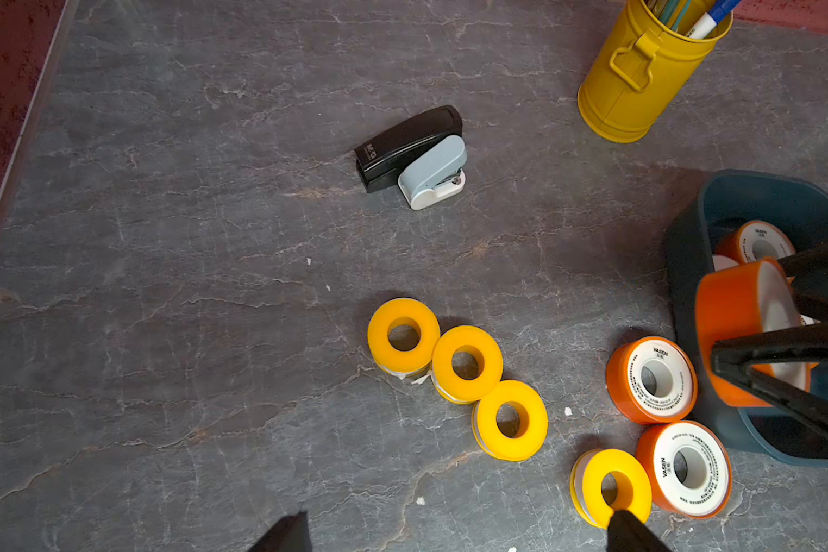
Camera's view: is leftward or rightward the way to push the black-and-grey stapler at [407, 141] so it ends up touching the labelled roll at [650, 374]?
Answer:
rightward
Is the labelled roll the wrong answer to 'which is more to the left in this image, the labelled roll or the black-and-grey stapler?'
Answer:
yes
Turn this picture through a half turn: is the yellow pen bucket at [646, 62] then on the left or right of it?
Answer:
left
